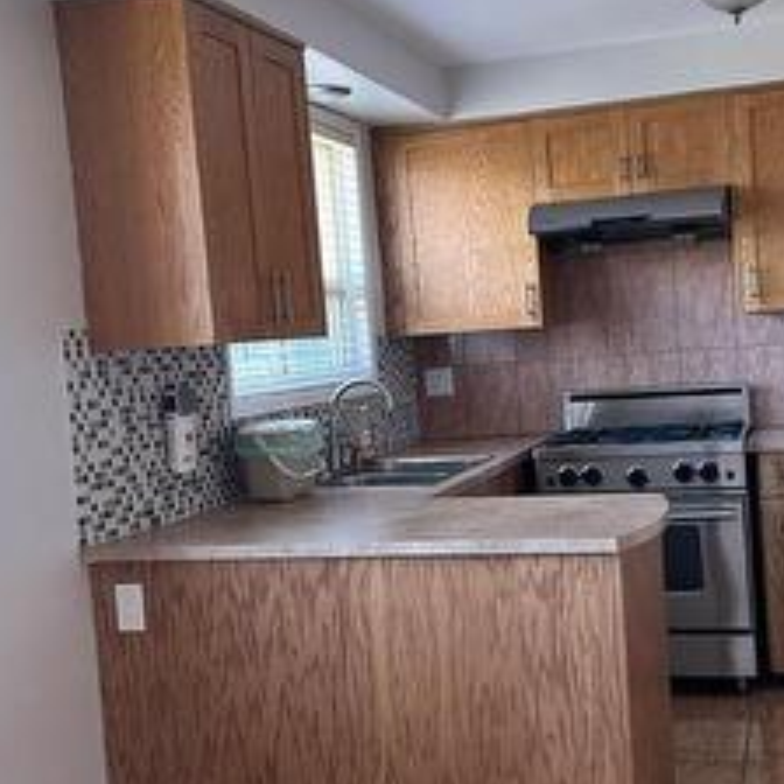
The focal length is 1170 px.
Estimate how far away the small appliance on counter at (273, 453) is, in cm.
328.9
